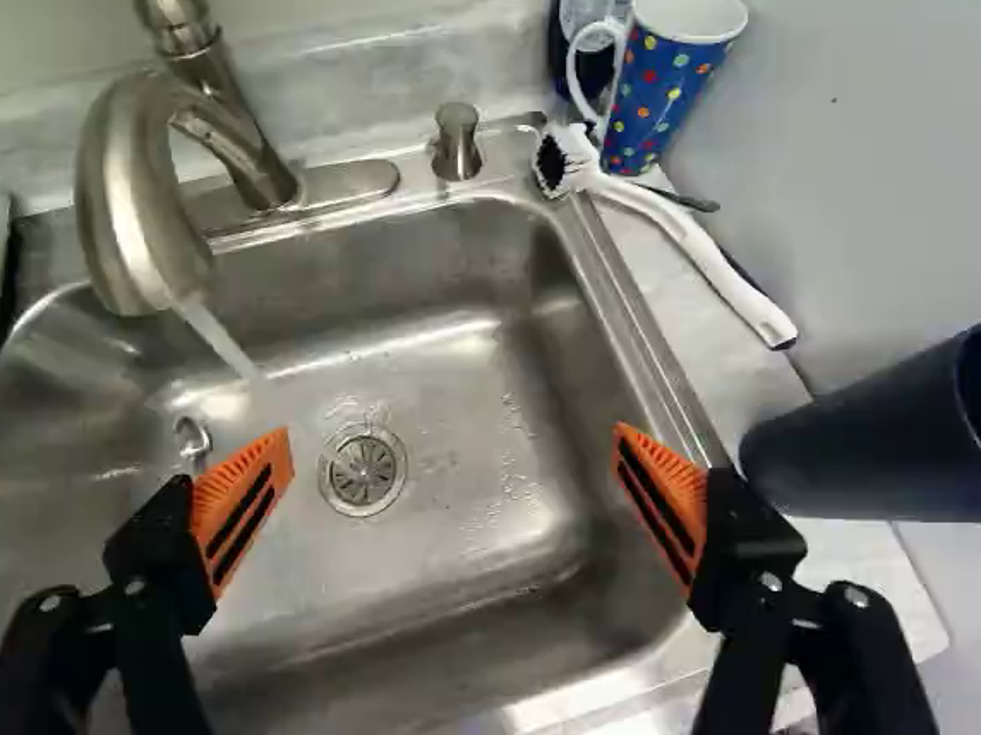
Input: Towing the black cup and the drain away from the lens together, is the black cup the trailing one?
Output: Yes.
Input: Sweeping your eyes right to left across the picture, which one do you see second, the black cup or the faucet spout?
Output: The faucet spout.
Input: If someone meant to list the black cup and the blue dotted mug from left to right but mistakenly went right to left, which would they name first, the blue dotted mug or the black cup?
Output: The black cup.
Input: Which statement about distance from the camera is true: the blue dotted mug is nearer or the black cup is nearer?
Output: The black cup is nearer.
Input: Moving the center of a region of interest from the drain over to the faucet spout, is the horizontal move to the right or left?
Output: Left.
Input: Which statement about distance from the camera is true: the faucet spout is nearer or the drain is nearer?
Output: The faucet spout is nearer.
